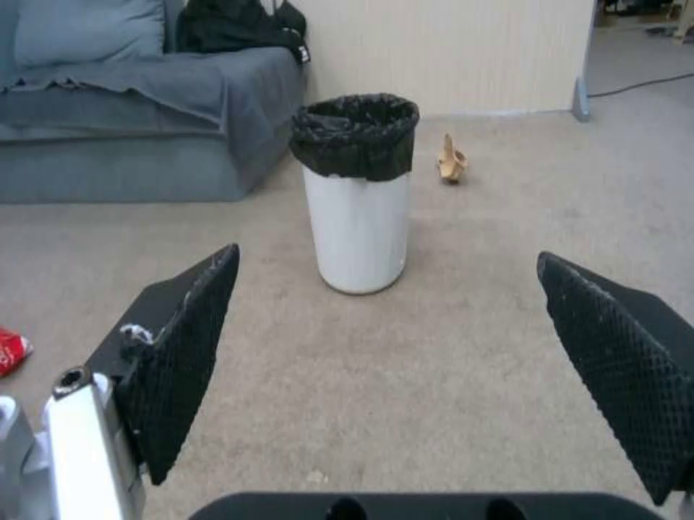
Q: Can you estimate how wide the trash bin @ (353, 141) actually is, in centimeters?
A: around 20 centimeters
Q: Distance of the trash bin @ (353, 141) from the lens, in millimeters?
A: around 578 millimeters
